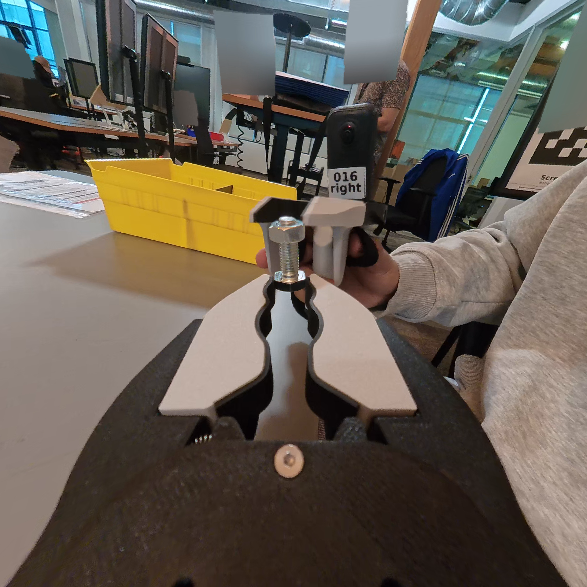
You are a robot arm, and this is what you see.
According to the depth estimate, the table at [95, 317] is 9.4 inches from the camera.
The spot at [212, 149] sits 130.3 inches from the camera.
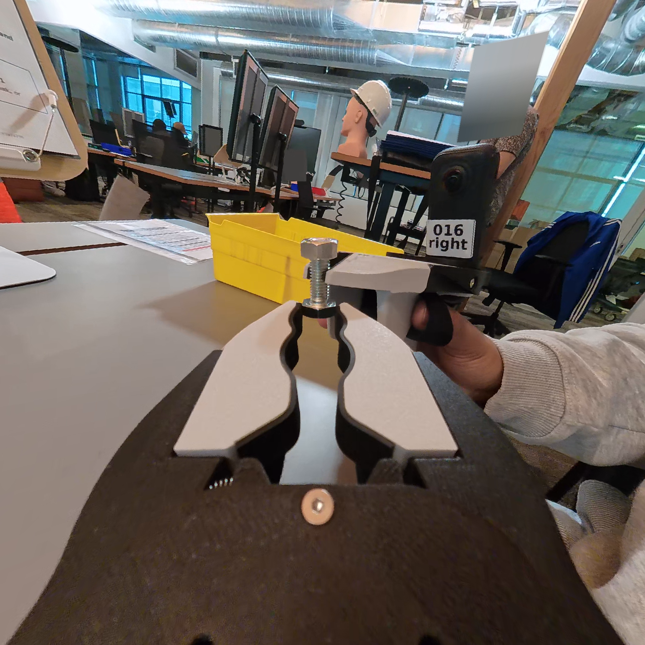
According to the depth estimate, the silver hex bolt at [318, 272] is 4.9 inches from the camera.
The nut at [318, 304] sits 5.1 inches from the camera.
